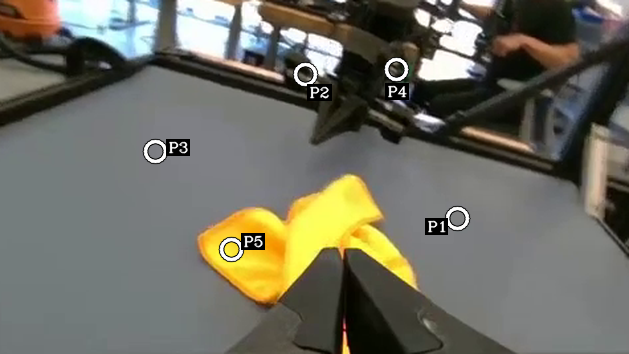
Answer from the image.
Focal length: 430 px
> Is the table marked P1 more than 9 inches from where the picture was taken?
yes
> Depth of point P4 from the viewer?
Somewhere near 21.4 inches.
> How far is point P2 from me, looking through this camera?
Depth: 22.1 inches.
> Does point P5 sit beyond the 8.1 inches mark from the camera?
yes
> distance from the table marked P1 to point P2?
The distance is about 10.3 inches.
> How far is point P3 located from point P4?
The distance is about 12.1 inches.
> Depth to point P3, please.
18.8 inches.
